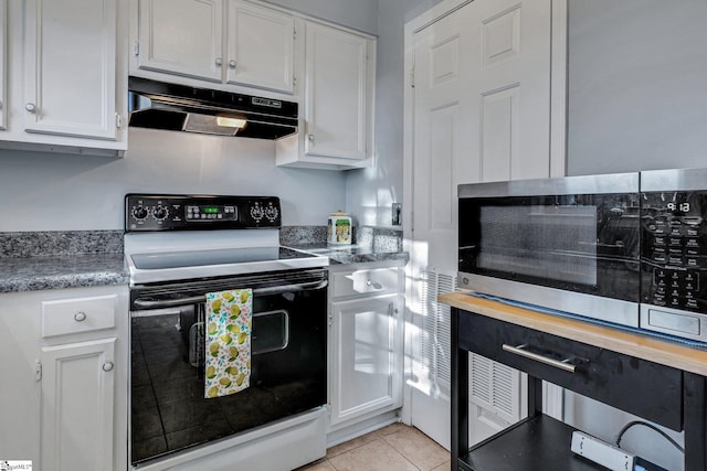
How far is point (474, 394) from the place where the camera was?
5.65 ft

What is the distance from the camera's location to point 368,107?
2.30m

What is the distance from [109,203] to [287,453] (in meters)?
1.45

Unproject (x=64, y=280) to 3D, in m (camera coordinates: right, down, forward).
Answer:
(-0.95, 0.15, 1.26)

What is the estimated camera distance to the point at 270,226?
224 cm

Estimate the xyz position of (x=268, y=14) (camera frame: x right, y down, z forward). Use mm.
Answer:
(-430, -1123, 1951)

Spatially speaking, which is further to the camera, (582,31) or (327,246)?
(327,246)

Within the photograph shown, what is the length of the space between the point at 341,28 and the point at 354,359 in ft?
5.96

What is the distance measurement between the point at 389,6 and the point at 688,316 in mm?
2119

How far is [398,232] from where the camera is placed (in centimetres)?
214

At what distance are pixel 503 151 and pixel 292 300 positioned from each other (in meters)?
1.08

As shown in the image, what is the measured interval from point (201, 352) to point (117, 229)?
89 cm

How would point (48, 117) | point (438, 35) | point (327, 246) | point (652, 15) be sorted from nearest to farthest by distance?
1. point (652, 15)
2. point (48, 117)
3. point (438, 35)
4. point (327, 246)

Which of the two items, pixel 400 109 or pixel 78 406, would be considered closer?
pixel 78 406

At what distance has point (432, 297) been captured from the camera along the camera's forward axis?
6.28 ft

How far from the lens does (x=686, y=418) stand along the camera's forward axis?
0.76m

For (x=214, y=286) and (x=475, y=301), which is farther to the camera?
(x=214, y=286)

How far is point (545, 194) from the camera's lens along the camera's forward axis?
1.08 metres

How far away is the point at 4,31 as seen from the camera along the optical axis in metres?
1.40

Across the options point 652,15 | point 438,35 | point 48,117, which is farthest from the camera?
point 438,35

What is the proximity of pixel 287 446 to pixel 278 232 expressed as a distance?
3.80 feet

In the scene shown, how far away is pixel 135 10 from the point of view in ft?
5.38

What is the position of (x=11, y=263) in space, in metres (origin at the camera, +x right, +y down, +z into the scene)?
(-1.39, 0.11, 1.56)
